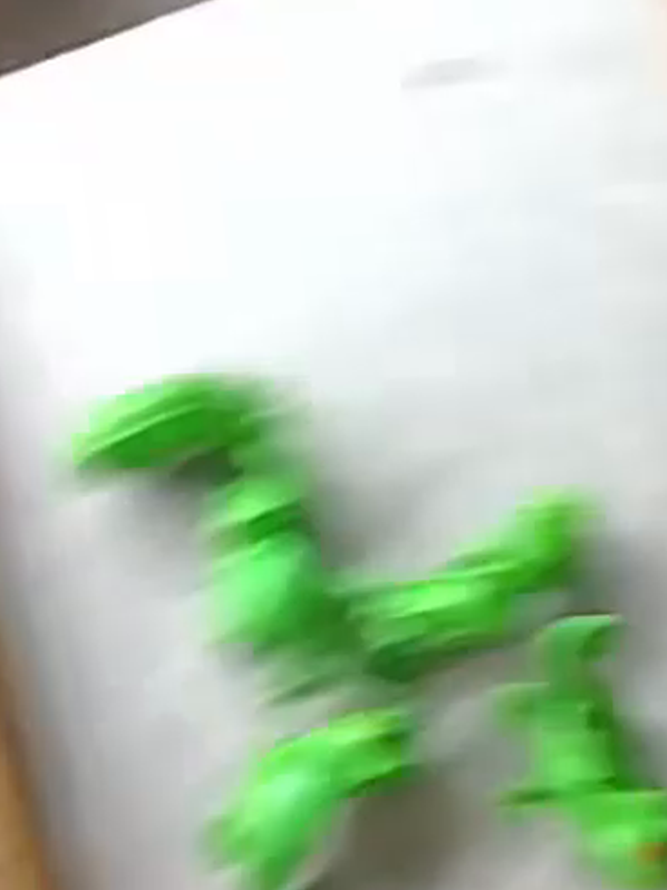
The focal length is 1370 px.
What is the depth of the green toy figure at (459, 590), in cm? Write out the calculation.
Edges: (366, 650), (591, 534)
True size ≈ 9.4 cm
Size in the image = √((591 - 366)² + (650 - 534)²) = 253 px
Distance from the camera = focal length · true size / size in the image = 1370 · 9.4 / 253 = 50.9 cm
